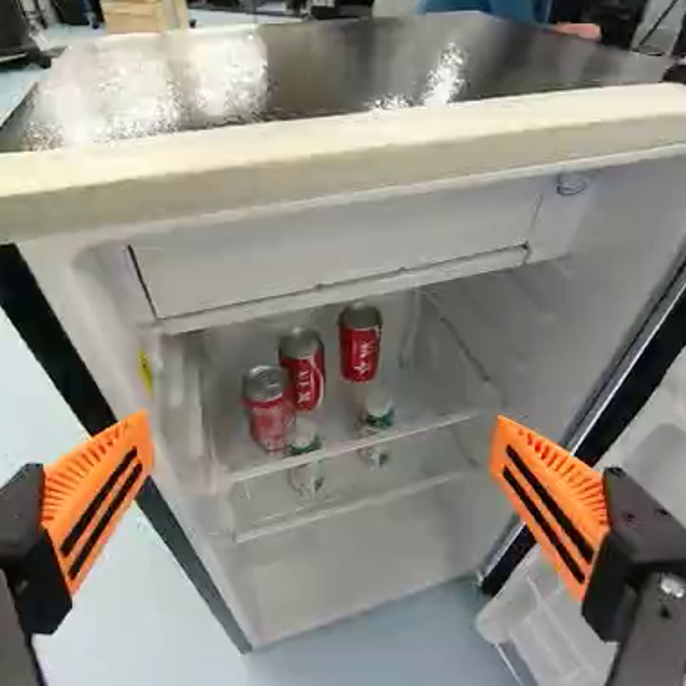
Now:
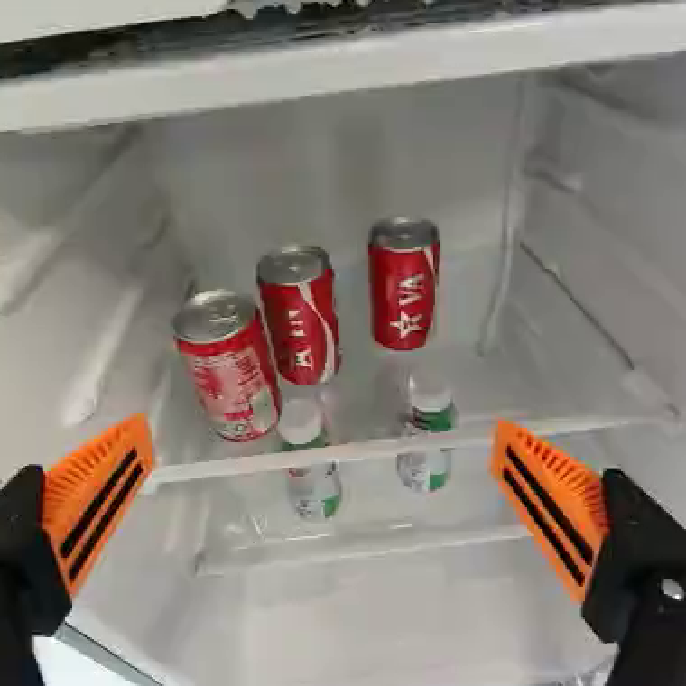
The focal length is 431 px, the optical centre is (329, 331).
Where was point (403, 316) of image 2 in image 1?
[362, 363]
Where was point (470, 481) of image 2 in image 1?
[403, 455]
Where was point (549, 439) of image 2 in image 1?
[448, 421]
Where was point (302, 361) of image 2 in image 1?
[306, 398]
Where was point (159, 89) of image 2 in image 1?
[277, 308]
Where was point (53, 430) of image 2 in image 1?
[195, 460]
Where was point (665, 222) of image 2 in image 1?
[495, 308]
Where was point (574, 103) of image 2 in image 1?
hidden
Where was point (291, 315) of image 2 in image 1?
[302, 374]
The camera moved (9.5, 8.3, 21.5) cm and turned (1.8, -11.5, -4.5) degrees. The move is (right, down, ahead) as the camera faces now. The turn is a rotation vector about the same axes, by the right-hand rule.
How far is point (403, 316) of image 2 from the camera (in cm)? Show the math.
In image 1: (362, 363)
Lens distortion: small
Without the rotation = (362, 363) rotated by (-1.8, 11.5, 4.5) degrees = (448, 384)
Disparity in y = 384 − 316 = 68 px
Pixels from centre = 384 − 331 = 53 px
Depth = (focal length × move down − pixels from centre × move ahead) ÷ disparity = (431 × 8.3 − 53 × 21.5) ÷ 68 = (3577.3 − 1139.5) ÷ 68 = 2437.8 ÷ 68 = 35.9 cm
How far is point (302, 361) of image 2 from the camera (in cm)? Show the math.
In image 1: (306, 398)
Lens distortion: small
Without the rotation = (306, 398) rotated by (-1.8, 11.5, 4.5) degrees = (387, 414)
Disparity in x = 387 − 302 = 85 px
Pixels from centre = 387 − 329 = 58 px
Depth = (focal length × move right − pixels from centre × move ahead) ÷ disparity = (431 × 9.5 − 58 × 21.5) ÷ 85 = (4094.5 − 1247) ÷ 85 = 2847.5 ÷ 85 = 33.5 cm
